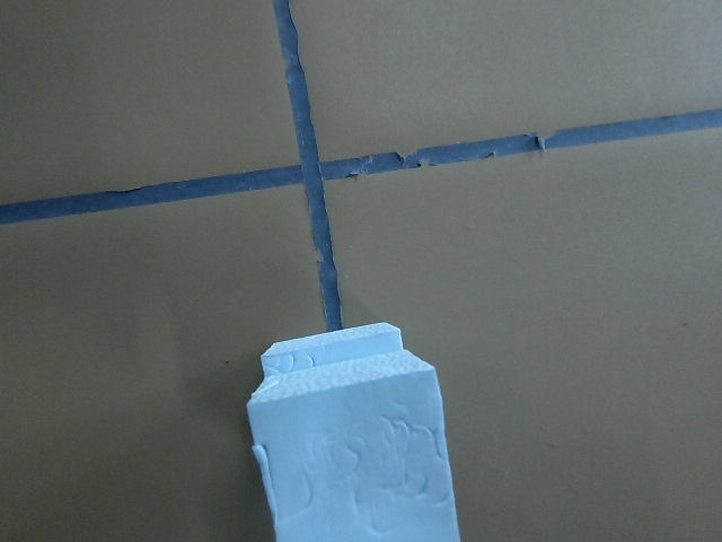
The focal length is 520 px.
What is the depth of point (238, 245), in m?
0.28
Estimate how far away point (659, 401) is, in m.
0.29
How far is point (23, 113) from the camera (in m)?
0.27
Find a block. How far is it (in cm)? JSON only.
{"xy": [346, 411], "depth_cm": 16.1}
